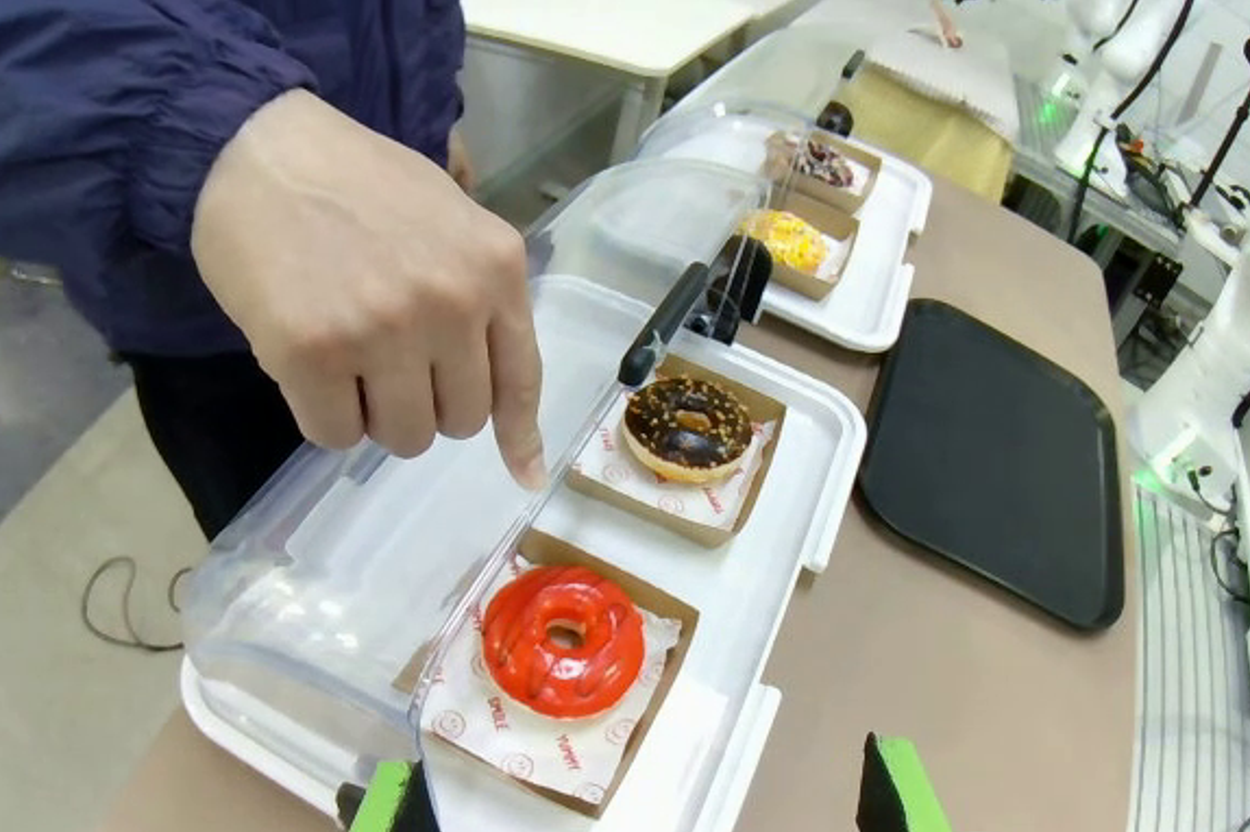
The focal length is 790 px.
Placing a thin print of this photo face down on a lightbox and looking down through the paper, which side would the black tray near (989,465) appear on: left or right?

Left.

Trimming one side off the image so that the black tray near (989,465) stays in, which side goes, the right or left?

Left.

